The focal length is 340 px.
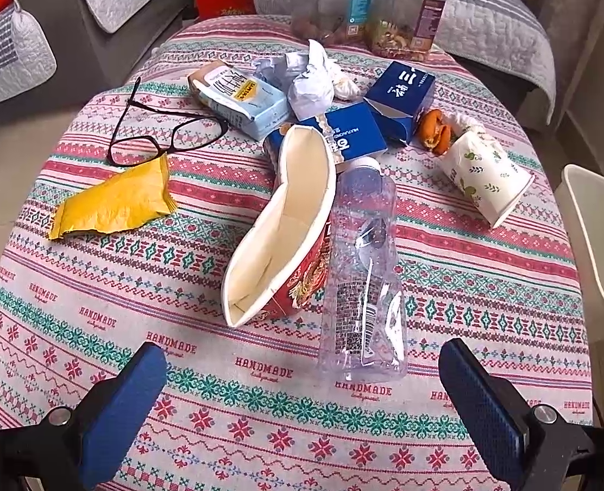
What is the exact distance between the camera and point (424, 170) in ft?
1.043

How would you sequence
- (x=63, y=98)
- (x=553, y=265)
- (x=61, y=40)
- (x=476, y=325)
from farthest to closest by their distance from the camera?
(x=63, y=98), (x=61, y=40), (x=553, y=265), (x=476, y=325)

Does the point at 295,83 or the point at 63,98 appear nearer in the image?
the point at 295,83

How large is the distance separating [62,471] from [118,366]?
0.629 feet

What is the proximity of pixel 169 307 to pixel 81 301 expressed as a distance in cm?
8.4

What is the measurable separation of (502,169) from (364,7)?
312mm

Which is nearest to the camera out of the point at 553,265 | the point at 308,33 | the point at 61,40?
the point at 553,265

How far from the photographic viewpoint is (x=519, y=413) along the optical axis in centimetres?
6.5

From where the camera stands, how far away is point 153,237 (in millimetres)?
266

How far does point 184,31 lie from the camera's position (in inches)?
18.05

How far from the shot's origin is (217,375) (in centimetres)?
21.8

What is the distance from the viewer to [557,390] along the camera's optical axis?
0.208 metres

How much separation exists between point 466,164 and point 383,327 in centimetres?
18.2

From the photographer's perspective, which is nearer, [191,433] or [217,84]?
[191,433]

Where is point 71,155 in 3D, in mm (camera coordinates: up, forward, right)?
(107, 314, -269)

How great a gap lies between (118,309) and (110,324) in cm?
1.4

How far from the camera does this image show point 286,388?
0.215 meters

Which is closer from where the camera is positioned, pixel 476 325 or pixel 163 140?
pixel 476 325

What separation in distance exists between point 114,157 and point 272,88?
0.185 meters

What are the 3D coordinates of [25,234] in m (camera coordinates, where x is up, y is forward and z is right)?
(0.013, 0.258, -0.287)

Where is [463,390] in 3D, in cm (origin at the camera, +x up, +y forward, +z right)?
(-4.5, 9.0, 5.1)

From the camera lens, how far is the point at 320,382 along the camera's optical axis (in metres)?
0.217

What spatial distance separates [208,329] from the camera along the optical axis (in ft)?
0.758
